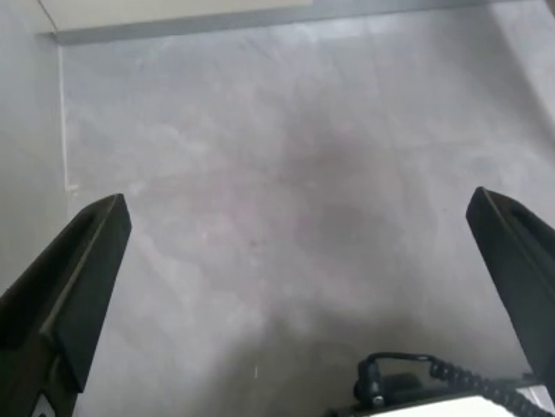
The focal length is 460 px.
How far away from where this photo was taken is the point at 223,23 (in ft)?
2.74

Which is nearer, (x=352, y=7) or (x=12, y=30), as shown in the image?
(x=12, y=30)

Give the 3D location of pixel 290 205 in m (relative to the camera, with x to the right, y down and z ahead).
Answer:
(0.021, -0.004, 0.771)

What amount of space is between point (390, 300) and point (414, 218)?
0.480ft

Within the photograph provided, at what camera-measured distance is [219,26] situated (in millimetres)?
840

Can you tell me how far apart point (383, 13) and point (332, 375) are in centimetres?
66.4

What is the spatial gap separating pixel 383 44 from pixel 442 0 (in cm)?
14.4

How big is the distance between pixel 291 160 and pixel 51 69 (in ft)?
1.39

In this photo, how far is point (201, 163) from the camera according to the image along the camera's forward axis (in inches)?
30.61

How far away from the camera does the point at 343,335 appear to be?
0.72 metres

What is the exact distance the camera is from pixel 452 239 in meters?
0.78

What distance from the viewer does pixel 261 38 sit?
855 millimetres

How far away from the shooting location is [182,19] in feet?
2.65

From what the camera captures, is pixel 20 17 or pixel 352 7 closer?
pixel 20 17

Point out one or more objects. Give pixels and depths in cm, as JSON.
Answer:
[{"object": "grey tiled floor", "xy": [283, 123], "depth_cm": 81.2}]

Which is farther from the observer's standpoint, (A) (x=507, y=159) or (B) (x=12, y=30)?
(A) (x=507, y=159)

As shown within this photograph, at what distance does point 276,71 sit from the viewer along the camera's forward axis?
83.9 cm

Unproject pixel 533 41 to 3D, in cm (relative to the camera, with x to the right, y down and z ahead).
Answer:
(49.2, -32.0, 90.7)
